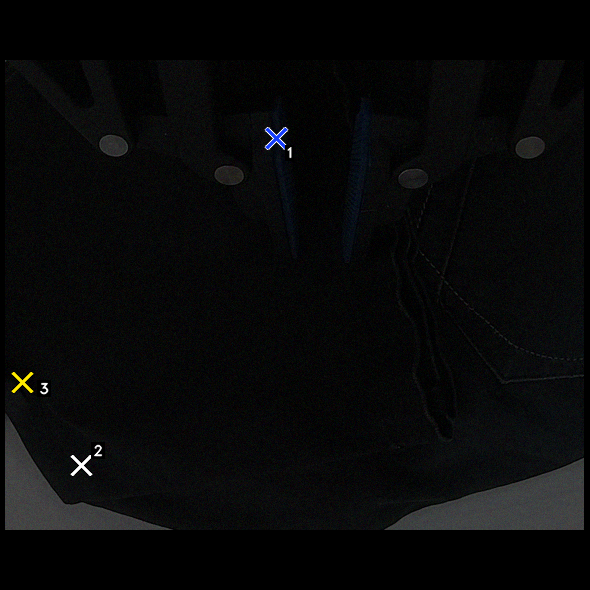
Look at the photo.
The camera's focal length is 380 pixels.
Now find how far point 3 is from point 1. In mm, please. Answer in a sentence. They're about 210mm apart.
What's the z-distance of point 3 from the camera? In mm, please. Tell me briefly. About 184mm.
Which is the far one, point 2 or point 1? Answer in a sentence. The more distant is point 2.
